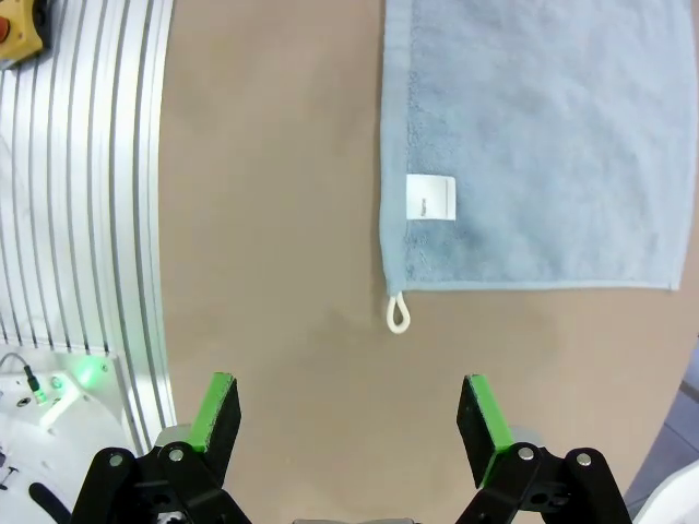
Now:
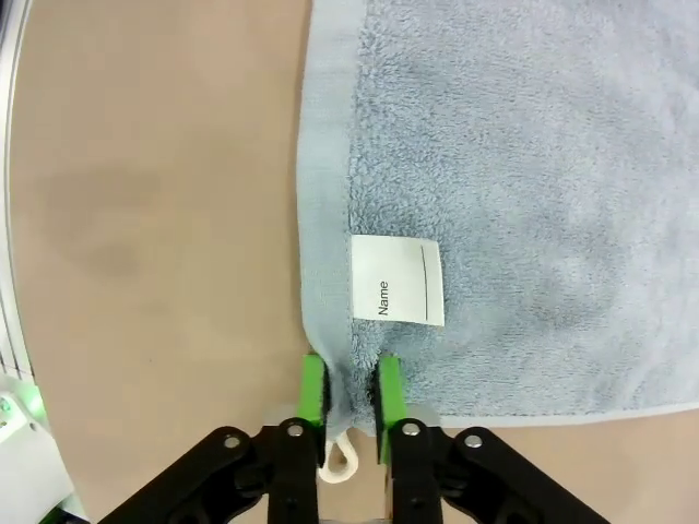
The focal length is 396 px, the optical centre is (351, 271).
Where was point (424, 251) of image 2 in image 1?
[447, 182]
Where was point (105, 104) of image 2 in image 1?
[259, 99]
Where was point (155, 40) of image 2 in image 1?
[293, 64]
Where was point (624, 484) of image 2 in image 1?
[583, 343]
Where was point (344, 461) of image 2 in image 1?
[401, 316]
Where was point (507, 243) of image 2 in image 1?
[485, 176]
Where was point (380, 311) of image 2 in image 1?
[421, 214]
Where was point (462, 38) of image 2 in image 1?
[458, 72]
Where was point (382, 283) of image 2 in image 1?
[423, 199]
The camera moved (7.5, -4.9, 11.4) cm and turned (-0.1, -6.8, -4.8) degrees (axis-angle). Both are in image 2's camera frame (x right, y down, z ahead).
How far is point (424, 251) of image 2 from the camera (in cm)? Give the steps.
Match in image 1: (447, 182)
Lens distortion: small
Without the rotation = (447, 182) rotated by (0.1, 6.8, 4.8) degrees = (506, 189)
Parallax in x = 506 − 424 = 82 px
Pixels from centre = 506 − 351 = 155 px
Depth = (focal length × move right − pixels from centre × move ahead) ÷ parallax = (396 × 7.5 − 155 × 11.4) ÷ 82 = (2970 − 1767) ÷ 82 = 1203 ÷ 82 = 14.7 cm
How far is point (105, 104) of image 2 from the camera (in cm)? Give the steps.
Match in image 1: (259, 99)
Lens distortion: too large to triangulate
Depth ≈ 12.4 cm
